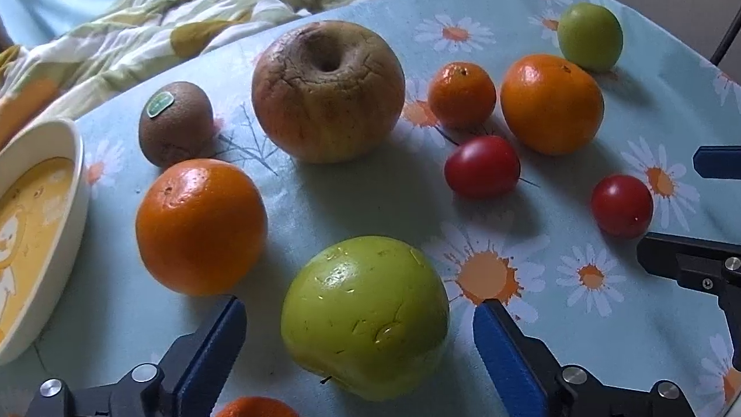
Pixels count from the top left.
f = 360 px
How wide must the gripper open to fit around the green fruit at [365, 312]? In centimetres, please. about 5.0 cm
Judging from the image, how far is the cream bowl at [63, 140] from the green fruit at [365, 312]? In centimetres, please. about 25.5 cm
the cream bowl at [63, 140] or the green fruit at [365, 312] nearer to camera the green fruit
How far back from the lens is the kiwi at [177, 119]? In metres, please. about 0.175 m
